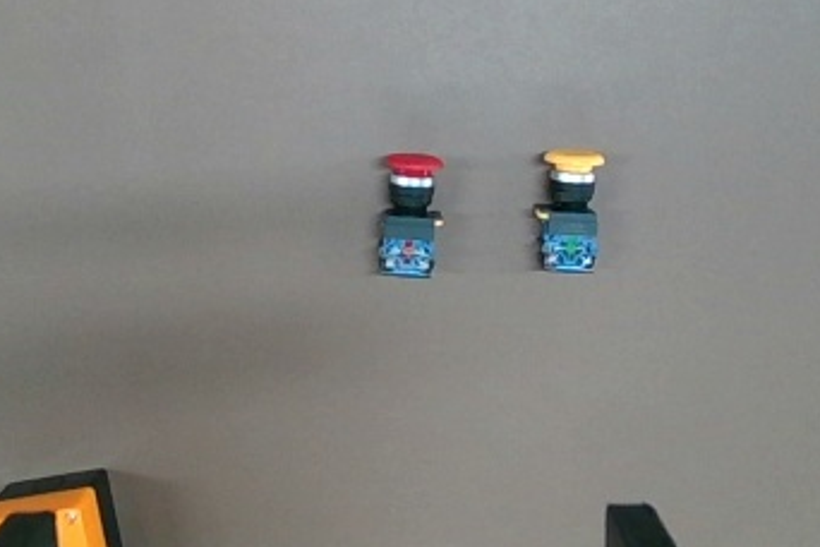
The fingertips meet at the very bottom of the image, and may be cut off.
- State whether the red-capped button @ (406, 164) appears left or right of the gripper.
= right
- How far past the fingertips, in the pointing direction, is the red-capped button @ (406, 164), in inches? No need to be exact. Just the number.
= 17
